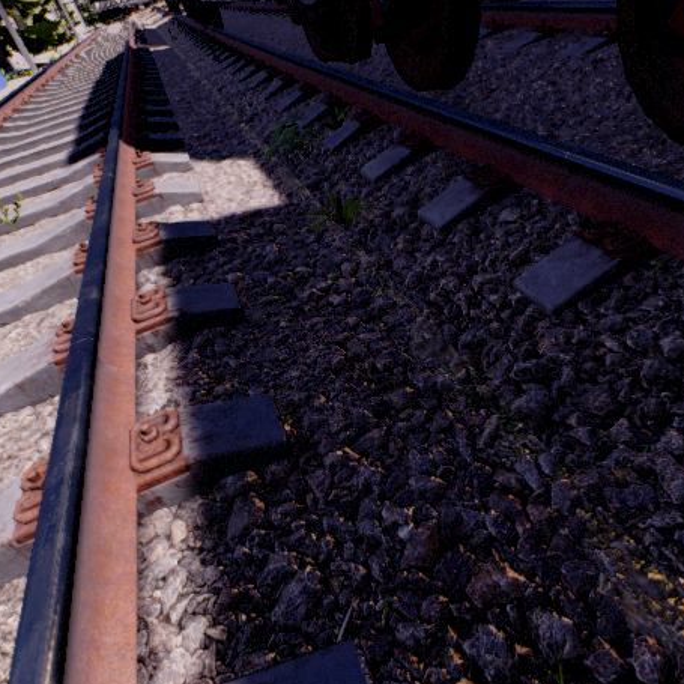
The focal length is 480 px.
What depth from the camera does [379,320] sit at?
1.93 meters

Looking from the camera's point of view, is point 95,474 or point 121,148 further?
point 121,148

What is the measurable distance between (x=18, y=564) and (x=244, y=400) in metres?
0.70

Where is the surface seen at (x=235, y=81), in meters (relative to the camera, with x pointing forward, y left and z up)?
(6.53, 1.46, 3.58)

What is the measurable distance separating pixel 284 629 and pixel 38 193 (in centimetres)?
442

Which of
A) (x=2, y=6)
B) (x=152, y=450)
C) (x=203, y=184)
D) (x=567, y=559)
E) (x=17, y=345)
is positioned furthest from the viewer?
(x=2, y=6)

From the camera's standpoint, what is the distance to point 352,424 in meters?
1.48

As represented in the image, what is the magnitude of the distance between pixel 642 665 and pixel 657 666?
0.08 feet

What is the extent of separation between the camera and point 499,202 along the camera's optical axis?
222 cm

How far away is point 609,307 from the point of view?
1.57 meters

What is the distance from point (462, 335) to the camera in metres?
1.73

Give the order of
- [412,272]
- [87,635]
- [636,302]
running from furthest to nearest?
[412,272] → [636,302] → [87,635]

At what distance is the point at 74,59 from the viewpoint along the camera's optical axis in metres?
15.1

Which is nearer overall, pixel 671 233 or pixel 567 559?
pixel 567 559

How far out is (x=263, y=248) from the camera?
253 cm

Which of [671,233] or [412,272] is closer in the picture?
[671,233]

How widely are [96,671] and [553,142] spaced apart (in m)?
2.25

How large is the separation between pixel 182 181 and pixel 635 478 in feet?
10.2

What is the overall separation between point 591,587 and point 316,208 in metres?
2.39

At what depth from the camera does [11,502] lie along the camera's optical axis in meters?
1.31

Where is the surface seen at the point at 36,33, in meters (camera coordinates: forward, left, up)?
(18.15, 11.62, 11.76)

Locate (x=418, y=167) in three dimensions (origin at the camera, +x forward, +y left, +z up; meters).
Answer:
(2.76, -0.44, 1.01)

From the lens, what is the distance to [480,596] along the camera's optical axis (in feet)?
3.45
